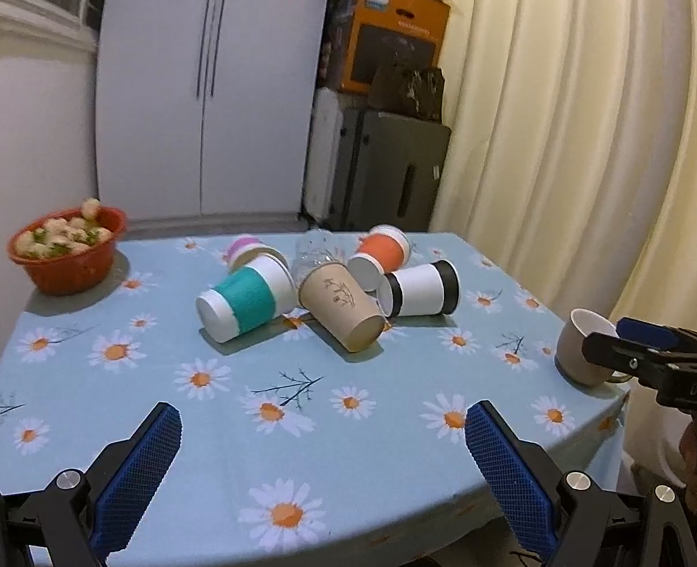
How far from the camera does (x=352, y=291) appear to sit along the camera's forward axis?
381mm

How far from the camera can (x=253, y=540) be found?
0.189 metres

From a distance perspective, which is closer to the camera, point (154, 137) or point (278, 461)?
point (278, 461)

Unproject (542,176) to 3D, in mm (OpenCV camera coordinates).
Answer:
(631, -352, 1003)

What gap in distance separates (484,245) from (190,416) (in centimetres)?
123.0

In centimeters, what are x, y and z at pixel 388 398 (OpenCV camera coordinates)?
(4.0, 11.1, 33.3)

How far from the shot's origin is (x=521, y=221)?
110.7 cm

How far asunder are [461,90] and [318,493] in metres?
1.465

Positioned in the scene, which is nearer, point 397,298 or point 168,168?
point 397,298

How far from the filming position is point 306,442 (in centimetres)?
27.3

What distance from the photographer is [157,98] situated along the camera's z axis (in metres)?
1.246

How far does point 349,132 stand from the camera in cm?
136.3

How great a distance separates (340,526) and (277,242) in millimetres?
466

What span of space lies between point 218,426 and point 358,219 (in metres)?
1.196

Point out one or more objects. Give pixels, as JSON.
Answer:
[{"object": "clear bottle", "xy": [315, 253]}]

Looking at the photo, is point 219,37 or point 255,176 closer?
point 219,37

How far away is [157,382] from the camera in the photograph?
293mm

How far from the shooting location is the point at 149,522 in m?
0.178
